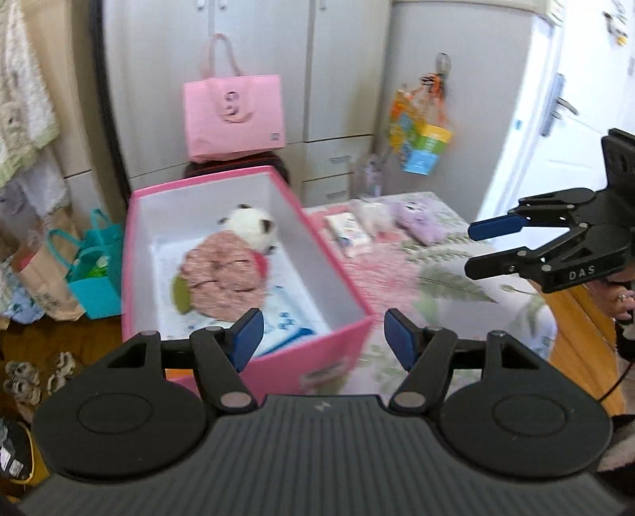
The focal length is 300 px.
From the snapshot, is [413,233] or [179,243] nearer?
[179,243]

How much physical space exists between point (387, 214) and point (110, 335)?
1.16 meters

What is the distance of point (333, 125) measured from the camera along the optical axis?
1150 mm

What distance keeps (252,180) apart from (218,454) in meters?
0.40

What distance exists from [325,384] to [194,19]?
1001 mm

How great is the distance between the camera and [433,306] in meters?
0.38

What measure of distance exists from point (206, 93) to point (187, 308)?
733 millimetres

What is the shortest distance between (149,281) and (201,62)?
2.563ft

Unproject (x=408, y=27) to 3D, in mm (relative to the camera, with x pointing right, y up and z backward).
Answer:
(344, 849, -881)

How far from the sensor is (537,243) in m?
1.05

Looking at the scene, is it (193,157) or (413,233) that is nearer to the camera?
(413,233)

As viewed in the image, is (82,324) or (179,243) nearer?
(179,243)

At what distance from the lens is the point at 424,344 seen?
100mm

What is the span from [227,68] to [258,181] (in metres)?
0.66

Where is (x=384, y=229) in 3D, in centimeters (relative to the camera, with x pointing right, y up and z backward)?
(10.2, 2.6, -46.1)

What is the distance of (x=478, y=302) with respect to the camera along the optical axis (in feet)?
1.29

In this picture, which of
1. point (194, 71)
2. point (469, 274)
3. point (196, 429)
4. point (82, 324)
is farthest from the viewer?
point (82, 324)

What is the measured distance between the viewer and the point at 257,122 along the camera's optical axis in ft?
2.83

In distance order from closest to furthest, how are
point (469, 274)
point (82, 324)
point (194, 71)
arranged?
point (469, 274) < point (194, 71) < point (82, 324)

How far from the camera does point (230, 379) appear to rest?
0.228ft

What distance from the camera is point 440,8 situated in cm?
71.1

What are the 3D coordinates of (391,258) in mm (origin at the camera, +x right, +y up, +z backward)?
(110, -20, -451)

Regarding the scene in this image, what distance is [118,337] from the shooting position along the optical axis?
95.4 cm
